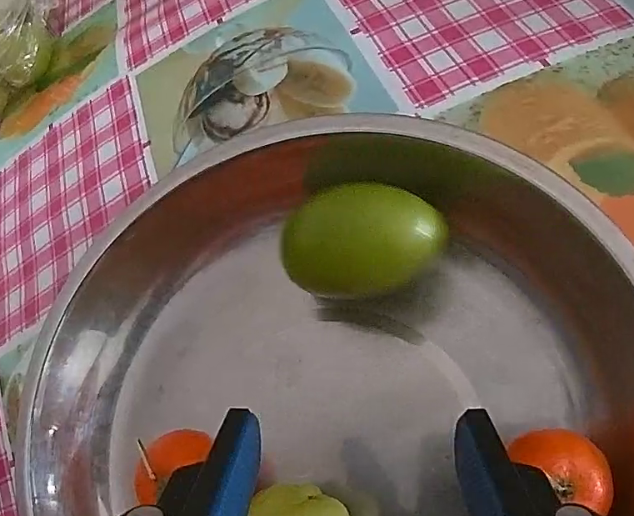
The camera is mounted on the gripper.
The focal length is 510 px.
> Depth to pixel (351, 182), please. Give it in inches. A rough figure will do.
7 in
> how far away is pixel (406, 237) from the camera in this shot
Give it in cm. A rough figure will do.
15 cm
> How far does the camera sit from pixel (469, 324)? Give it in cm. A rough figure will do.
16 cm
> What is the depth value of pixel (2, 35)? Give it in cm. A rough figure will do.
27 cm
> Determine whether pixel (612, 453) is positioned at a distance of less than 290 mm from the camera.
yes
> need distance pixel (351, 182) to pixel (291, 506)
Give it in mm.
110 mm
